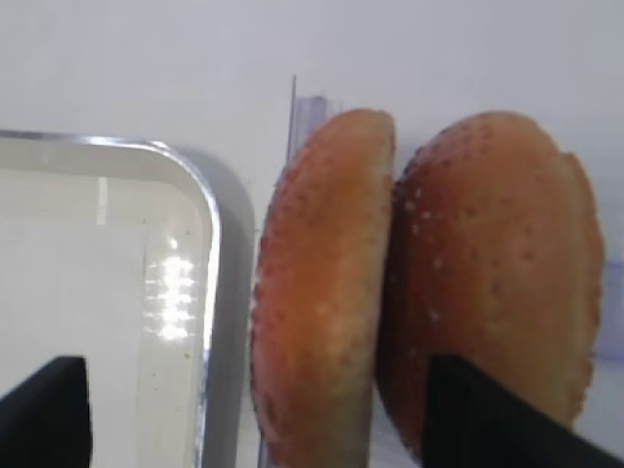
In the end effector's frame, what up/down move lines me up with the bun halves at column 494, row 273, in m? Up: 0.022 m.
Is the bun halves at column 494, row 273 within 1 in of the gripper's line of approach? No.
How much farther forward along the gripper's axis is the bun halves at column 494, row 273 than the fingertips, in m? 0.008 m.
